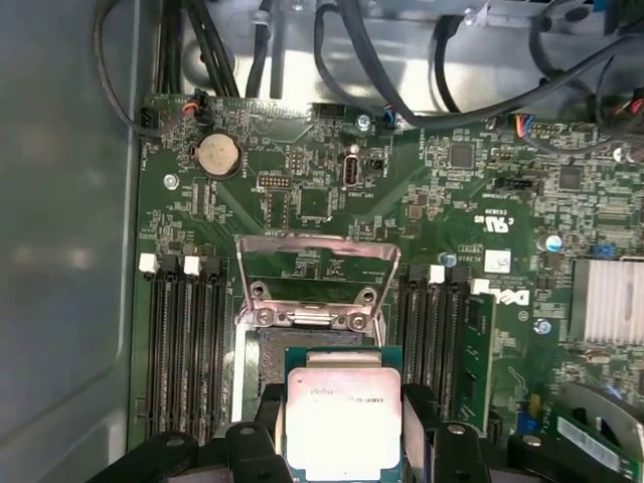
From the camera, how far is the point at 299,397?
0.150 meters

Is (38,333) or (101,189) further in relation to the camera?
(101,189)

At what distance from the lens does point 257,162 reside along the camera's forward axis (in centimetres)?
20.3

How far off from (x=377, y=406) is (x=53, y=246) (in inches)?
5.21

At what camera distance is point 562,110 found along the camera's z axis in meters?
0.219

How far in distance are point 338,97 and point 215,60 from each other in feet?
0.223

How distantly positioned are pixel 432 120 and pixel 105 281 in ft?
0.559

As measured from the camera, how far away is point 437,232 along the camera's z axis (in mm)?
207

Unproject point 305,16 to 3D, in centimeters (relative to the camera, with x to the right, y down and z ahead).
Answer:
(-0.8, -12.6, 21.6)

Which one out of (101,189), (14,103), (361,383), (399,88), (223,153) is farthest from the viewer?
(399,88)

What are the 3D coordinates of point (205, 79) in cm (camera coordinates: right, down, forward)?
(-6.2, -9.1, 21.6)

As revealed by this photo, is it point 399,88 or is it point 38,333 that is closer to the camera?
point 38,333

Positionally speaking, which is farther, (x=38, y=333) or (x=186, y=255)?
(x=186, y=255)

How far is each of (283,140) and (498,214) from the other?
11.8 centimetres

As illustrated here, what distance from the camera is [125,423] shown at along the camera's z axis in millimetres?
204

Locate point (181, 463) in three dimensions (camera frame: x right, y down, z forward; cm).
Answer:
(-3.5, 5.4, 9.9)

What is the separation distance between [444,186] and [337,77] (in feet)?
0.272

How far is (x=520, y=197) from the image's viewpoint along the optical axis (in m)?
0.208

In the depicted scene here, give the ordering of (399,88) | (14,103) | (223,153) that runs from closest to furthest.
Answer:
(14,103) → (223,153) → (399,88)

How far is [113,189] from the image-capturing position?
18.3cm

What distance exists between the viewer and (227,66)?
8.32 inches

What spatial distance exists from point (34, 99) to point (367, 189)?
142 mm

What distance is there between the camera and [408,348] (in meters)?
0.205
